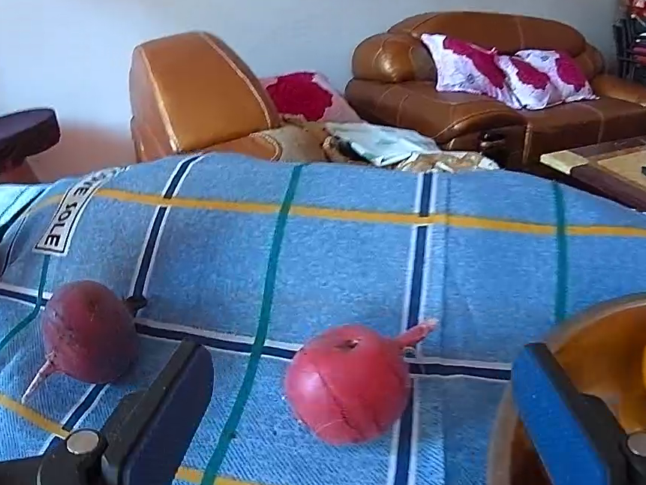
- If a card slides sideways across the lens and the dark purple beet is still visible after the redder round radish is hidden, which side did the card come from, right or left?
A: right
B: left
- A
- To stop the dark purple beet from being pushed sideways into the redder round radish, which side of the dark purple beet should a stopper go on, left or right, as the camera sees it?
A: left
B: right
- B
